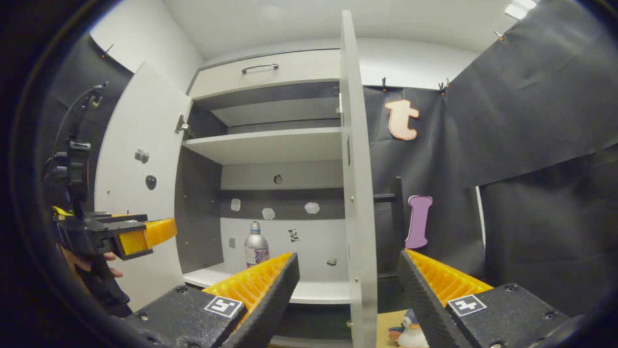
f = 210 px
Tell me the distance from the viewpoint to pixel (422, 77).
45.0 inches.
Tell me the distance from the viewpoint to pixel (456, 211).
31.3 inches.
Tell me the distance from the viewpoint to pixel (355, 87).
8.0 inches.
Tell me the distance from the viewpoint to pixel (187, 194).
21.8 inches.
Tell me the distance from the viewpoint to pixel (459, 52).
48.3 inches.
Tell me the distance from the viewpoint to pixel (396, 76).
44.2 inches.
